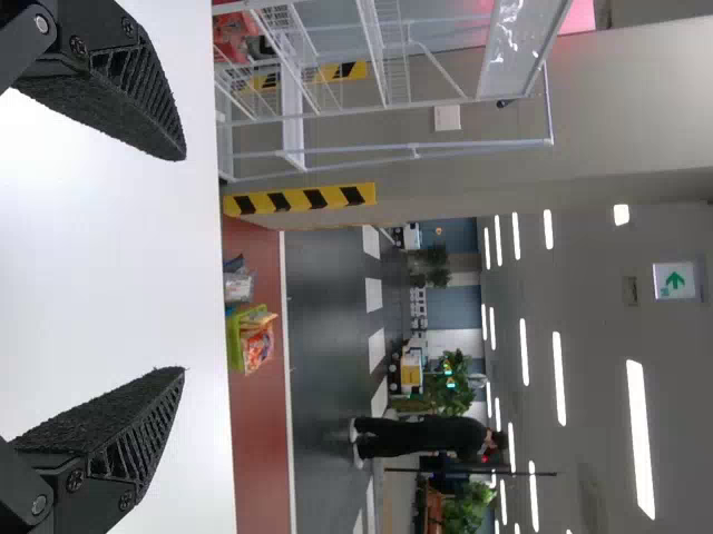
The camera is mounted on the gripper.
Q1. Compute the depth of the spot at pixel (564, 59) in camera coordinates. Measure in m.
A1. about 1.98 m

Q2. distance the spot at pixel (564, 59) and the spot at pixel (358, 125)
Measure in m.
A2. about 0.99 m

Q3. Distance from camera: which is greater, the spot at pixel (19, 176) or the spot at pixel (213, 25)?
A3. the spot at pixel (213, 25)

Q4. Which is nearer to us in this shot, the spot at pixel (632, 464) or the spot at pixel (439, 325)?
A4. the spot at pixel (632, 464)

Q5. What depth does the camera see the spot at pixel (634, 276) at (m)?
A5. about 3.64 m

